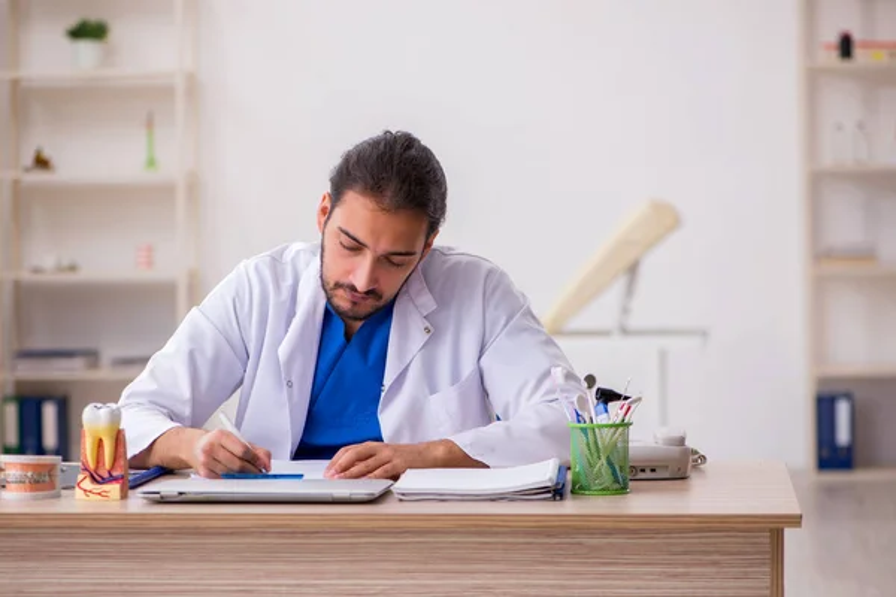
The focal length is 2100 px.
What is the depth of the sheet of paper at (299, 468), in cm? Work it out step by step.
Edges: (270, 469), (326, 469)
Real span ~ 8.3 cm
Apparent span = 326 - 270 = 56 px
Distance = focal length * real span / apparent span = 2100 * 8.3 / 56 = 311.2 cm
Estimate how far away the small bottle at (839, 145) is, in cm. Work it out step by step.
Edges: (839, 121), (841, 164)
Real span ~ 16.1 cm
Apparent span = sqrt((841 - 839)**2 + (164 - 121)**2) = 43 px
Distance = focal length * real span / apparent span = 2100 * 16.1 / 43 = 786.3 cm
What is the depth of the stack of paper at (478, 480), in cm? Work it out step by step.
Edges: (394, 484), (565, 479)
Real span ~ 23.0 cm
Apparent span = sqrt((565 - 394)**2 + (484 - 479)**2) = 171 px
Distance = focal length * real span / apparent span = 2100 * 23.0 / 171 = 282.5 cm
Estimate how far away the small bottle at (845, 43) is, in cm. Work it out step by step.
Edges: (845, 30), (845, 59)
Real span ~ 10.6 cm
Apparent span = 59 - 30 = 29 px
Distance = focal length * real span / apparent span = 2100 * 10.6 / 29 = 767.6 cm
